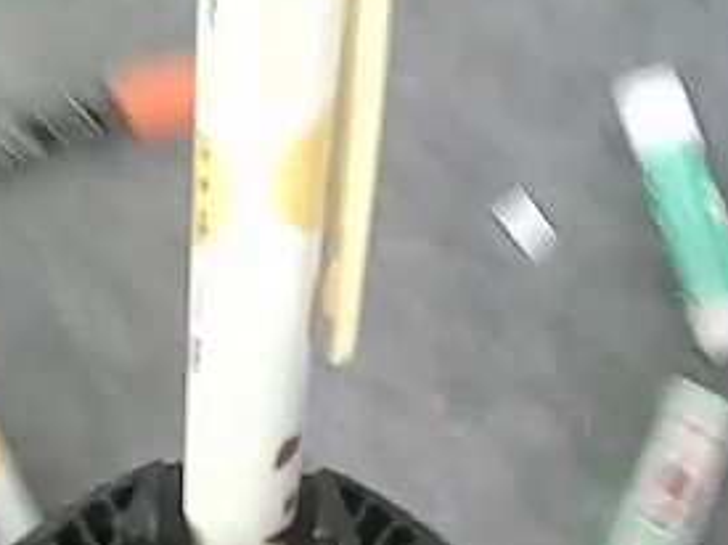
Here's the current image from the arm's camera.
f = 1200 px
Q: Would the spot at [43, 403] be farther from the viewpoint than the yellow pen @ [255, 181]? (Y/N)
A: Y.
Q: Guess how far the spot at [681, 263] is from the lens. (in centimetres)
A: The spot at [681, 263] sits about 36.0 cm away.
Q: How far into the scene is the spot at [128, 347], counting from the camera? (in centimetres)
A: Maybe 34.9 cm.
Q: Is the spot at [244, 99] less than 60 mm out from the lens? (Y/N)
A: N.
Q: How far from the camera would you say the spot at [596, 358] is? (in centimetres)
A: 35.9 cm.
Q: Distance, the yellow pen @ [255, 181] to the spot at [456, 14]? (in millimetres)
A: Somewhere around 290 mm.
